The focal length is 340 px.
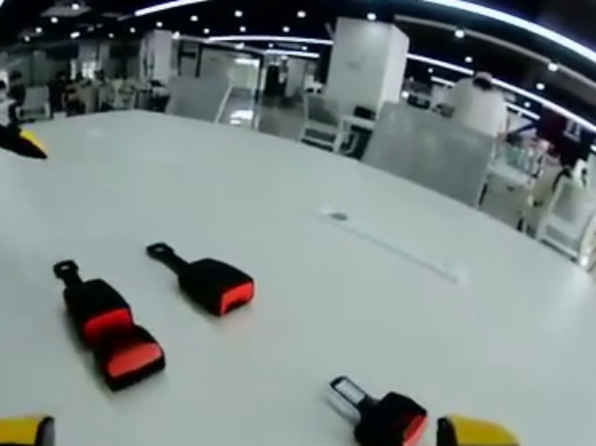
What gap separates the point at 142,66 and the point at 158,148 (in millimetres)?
6141

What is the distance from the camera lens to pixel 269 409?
228mm

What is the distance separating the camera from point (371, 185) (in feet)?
3.07

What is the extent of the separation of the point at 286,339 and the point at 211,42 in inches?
286.82

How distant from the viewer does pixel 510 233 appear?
921mm

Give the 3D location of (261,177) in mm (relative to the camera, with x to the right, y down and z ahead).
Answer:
(-84, -108, 790)

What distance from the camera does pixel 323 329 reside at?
334 millimetres

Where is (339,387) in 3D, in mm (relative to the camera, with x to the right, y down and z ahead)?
(39, 132, 254)

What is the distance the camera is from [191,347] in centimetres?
26.9

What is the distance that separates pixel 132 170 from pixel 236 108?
572.5 centimetres

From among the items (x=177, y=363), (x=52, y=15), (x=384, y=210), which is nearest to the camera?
(x=177, y=363)

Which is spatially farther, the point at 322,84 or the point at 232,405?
the point at 322,84

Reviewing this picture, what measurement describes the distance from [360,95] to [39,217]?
5.21m

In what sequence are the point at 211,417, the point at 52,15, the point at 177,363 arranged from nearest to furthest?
the point at 211,417
the point at 177,363
the point at 52,15

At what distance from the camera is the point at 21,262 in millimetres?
309

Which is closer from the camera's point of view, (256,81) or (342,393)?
(342,393)

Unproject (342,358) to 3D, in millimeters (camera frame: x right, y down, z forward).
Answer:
(46, 125, 299)

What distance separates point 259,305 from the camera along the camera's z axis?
346mm

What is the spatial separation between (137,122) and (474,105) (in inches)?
92.52

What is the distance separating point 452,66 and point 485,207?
14.037 feet

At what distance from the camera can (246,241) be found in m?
0.47

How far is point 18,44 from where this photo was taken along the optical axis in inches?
162.63

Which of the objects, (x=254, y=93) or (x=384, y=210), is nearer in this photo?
(x=384, y=210)
